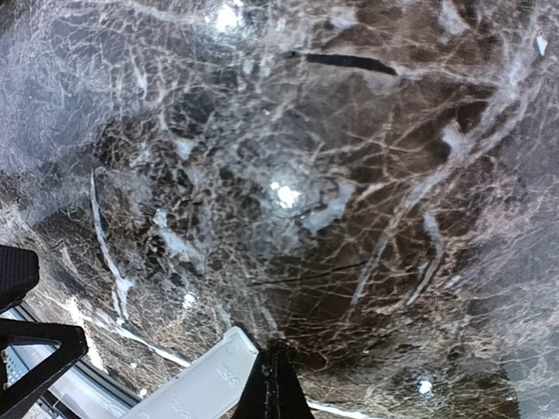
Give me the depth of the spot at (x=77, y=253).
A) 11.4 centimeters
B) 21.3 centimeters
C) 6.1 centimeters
A
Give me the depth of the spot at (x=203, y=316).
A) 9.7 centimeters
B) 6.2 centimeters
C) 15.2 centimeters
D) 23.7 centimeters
A
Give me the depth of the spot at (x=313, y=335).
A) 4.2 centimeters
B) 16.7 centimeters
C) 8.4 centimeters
C
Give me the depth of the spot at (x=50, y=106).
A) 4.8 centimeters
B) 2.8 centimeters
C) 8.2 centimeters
C
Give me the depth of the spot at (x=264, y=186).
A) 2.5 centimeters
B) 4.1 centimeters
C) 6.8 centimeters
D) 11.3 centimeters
C
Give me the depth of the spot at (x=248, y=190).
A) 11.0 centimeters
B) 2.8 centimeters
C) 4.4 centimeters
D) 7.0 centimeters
D
